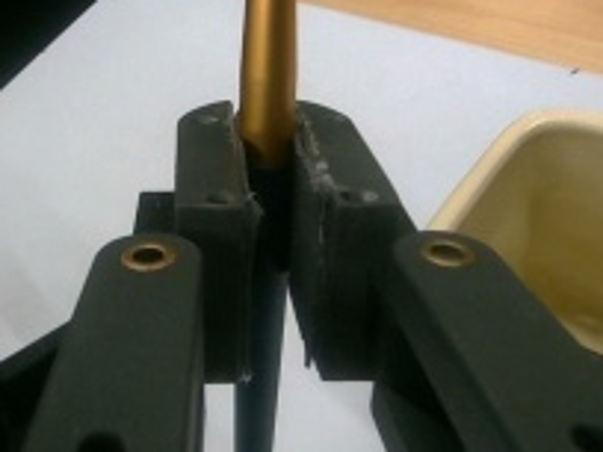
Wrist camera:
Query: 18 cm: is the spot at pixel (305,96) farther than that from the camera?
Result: Yes.
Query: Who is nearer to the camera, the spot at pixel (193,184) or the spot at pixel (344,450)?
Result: The spot at pixel (193,184).
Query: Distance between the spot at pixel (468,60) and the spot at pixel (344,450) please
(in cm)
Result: 22.8 cm.
